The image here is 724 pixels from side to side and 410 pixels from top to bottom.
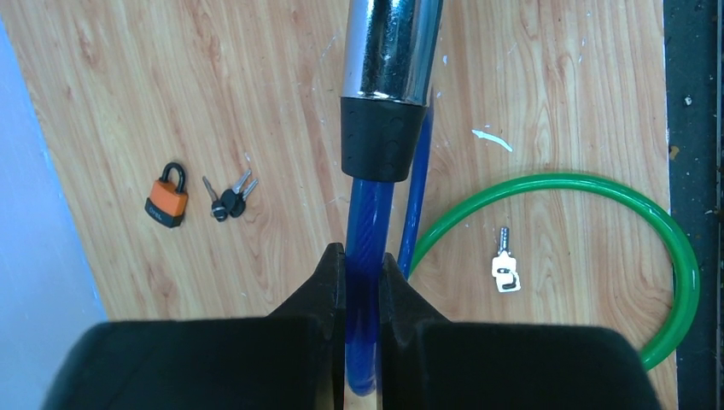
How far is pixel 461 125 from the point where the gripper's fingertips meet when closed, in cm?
18.1

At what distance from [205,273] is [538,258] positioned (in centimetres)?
37.6

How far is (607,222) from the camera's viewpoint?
0.27 metres

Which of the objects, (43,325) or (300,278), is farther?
(43,325)

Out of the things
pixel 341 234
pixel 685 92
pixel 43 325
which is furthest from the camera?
pixel 43 325

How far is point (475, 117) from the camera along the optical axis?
28.6cm

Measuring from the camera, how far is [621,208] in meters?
0.26

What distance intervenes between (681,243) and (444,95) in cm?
19.4

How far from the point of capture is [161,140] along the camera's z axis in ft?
1.40

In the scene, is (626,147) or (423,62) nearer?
(423,62)

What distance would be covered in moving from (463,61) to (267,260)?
0.28 m

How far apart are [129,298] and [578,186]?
0.58 metres

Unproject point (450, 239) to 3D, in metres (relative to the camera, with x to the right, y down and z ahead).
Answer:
(0.071, 0.027, 0.319)

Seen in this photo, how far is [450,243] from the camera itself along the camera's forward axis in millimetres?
320

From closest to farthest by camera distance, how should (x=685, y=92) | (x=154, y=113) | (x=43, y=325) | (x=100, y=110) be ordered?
(x=685, y=92) → (x=154, y=113) → (x=100, y=110) → (x=43, y=325)

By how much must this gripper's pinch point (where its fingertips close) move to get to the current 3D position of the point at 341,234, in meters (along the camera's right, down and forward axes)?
(-0.026, 0.007, 0.212)

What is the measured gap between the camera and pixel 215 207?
40.4 cm

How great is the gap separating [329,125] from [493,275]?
196 mm

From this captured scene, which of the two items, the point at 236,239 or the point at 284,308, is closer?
the point at 284,308

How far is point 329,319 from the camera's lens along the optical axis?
0.08 m

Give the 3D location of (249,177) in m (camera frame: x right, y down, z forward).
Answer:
(-0.125, -0.033, 0.388)

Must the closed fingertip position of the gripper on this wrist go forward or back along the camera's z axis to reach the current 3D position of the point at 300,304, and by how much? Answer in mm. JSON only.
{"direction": "back", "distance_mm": 61}

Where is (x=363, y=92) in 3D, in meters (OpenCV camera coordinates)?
(-0.001, -0.029, 0.093)

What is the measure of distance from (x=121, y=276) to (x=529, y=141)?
55.8 centimetres

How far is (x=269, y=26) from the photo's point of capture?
1.101ft

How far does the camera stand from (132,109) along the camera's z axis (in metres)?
0.43

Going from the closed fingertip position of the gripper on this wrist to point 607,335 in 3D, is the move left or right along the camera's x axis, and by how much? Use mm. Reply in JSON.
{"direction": "right", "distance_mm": 23}
